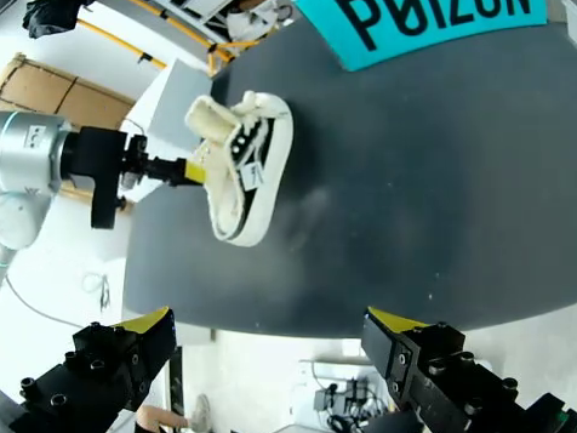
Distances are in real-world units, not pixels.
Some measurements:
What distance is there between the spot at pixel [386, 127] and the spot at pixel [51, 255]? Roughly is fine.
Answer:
164 cm.
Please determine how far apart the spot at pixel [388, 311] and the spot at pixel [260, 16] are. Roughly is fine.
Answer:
241 cm.
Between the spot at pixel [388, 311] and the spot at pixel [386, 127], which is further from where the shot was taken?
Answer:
The spot at pixel [386, 127].
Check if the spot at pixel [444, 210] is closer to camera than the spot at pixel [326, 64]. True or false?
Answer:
True.
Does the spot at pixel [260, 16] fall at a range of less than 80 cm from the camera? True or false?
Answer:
False.
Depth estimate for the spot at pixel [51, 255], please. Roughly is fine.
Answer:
97 cm.
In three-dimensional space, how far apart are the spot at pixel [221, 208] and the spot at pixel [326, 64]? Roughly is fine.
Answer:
31 cm.
